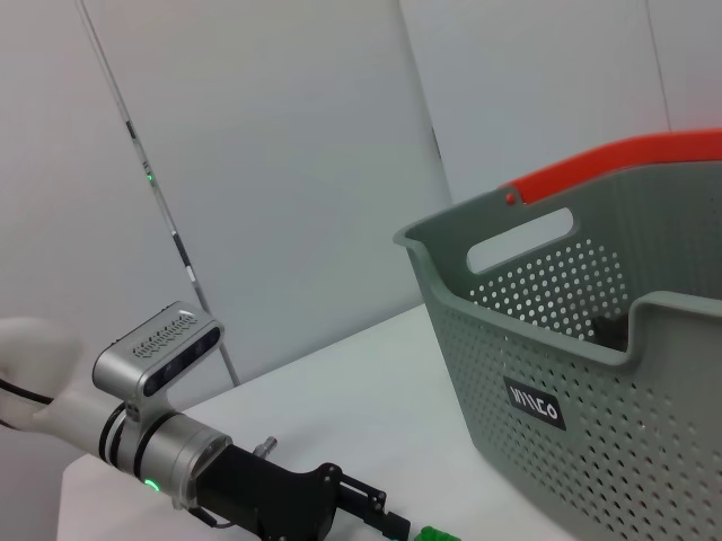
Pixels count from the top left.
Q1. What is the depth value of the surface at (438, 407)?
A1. 26.4 in.

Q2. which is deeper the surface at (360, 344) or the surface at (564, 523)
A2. The surface at (360, 344).

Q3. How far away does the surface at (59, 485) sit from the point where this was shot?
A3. 34.4 in.

